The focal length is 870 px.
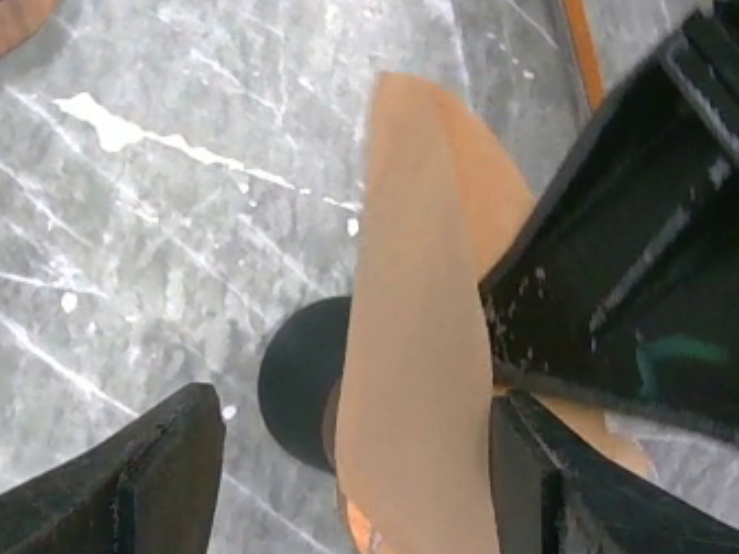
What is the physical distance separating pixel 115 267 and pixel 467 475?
27.4 centimetres

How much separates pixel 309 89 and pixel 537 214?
11.11 inches

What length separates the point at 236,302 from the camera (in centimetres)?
42.6

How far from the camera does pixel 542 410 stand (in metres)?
0.126

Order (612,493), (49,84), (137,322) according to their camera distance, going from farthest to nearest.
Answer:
(137,322), (49,84), (612,493)

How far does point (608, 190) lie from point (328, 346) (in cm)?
26.7

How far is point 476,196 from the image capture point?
18.2 cm

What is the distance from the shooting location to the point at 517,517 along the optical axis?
4.25 inches

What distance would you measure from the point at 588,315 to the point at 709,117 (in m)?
0.045

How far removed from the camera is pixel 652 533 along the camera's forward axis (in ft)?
0.265

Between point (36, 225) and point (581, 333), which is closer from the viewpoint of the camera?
point (581, 333)

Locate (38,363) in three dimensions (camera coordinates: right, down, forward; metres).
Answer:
(-0.151, 0.040, 0.395)

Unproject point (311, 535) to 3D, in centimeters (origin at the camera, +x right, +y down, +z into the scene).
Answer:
(-3.1, 13.9, 46.2)

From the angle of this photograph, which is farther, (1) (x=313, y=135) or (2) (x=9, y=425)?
(1) (x=313, y=135)

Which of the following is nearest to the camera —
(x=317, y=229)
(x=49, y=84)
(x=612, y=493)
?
(x=612, y=493)

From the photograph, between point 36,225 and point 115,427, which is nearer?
point 36,225

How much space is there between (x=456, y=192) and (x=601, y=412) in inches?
2.08

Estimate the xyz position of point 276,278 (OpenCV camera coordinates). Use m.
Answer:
(-0.046, 0.001, 0.432)

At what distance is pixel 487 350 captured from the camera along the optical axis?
0.166m

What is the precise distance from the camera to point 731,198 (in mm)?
129

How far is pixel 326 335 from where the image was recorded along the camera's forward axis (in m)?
0.416

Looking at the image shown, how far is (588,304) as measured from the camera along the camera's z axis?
0.155 meters

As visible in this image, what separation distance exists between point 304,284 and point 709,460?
31.3 centimetres
